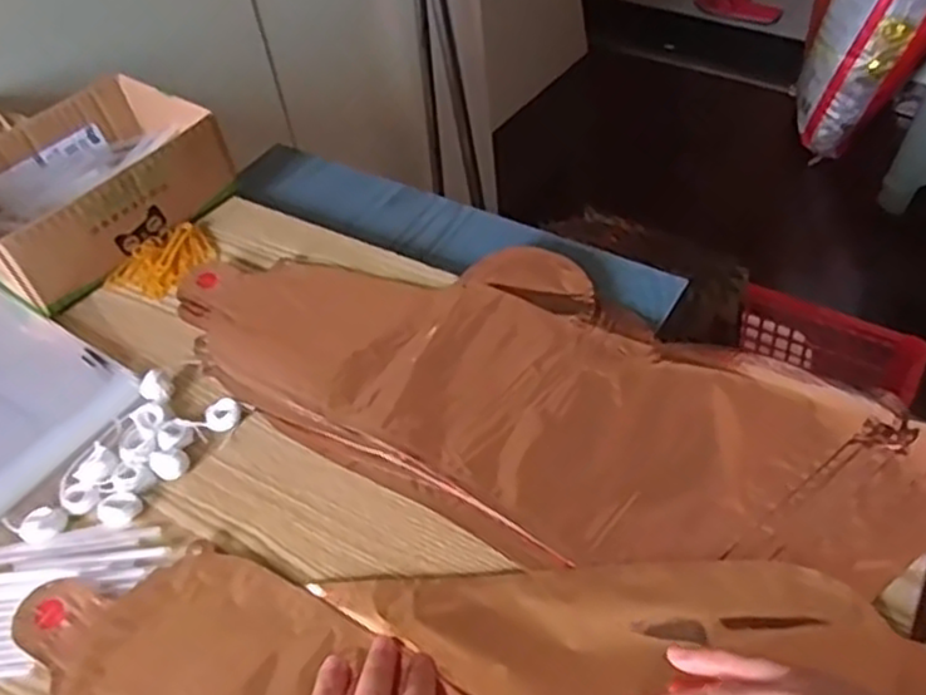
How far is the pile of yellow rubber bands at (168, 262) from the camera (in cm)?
61.3
